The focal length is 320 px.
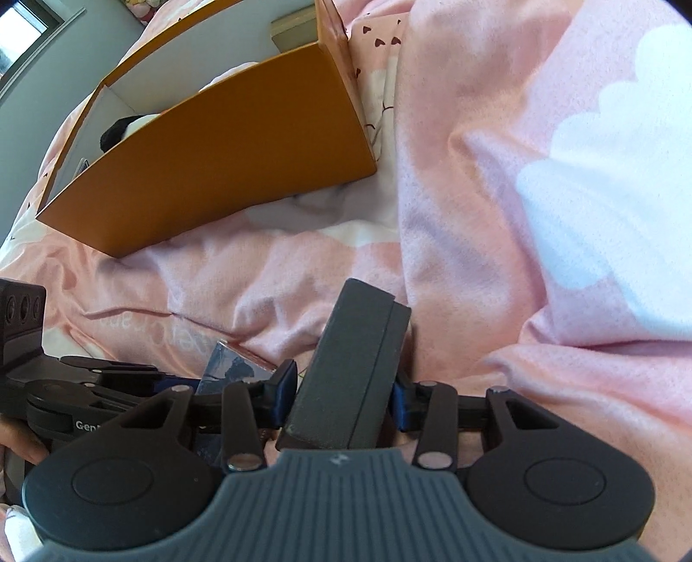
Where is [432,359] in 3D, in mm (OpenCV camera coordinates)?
(47, 35, 159)

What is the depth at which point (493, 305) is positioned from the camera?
145mm

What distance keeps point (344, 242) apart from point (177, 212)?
13.9 centimetres

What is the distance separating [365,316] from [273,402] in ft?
0.165

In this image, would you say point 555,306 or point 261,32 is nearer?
point 555,306

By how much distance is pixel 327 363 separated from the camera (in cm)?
11.6

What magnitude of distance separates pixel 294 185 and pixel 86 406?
193 mm

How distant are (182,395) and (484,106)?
0.200 meters

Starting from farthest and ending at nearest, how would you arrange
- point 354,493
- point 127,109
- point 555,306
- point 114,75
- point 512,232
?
point 127,109 > point 114,75 > point 512,232 > point 555,306 > point 354,493

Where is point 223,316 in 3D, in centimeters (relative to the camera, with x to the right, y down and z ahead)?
(-8.2, 1.8, 21.8)

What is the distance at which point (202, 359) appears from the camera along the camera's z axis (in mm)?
220

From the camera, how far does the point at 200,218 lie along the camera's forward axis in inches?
9.72

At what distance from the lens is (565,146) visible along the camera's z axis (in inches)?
4.00

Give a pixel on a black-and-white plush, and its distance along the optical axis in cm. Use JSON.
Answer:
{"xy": [126, 128], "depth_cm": 21.5}

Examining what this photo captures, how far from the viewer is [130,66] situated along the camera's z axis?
254 millimetres

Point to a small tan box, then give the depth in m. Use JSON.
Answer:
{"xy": [294, 30], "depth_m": 0.232}

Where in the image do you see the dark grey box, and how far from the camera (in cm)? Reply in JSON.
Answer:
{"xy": [350, 368], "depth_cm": 11.6}

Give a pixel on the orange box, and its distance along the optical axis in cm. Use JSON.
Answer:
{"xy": [225, 159], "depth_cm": 18.7}

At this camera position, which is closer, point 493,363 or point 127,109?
point 493,363

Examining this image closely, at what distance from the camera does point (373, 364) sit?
0.387 feet

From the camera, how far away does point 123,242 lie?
0.857ft
